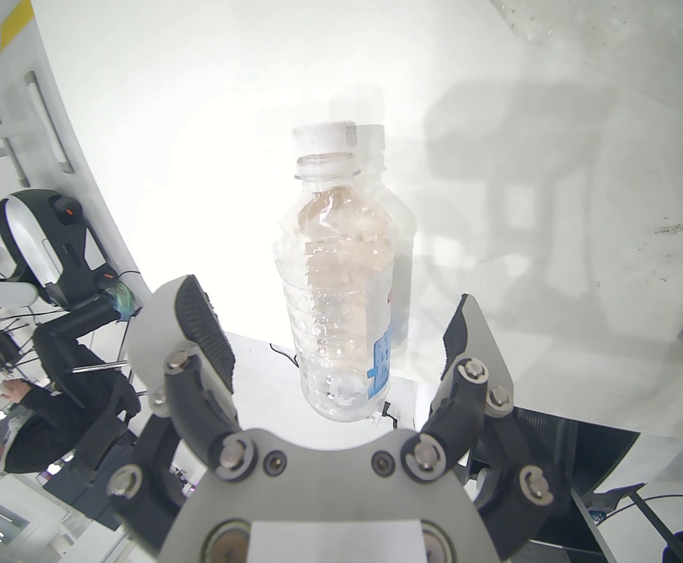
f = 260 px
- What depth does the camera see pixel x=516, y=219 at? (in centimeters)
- 12.8 cm
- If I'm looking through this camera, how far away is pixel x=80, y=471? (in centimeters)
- 115.4 cm
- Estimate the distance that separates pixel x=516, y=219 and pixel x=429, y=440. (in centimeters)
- 12.1 cm
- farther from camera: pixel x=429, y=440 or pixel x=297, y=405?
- pixel x=297, y=405
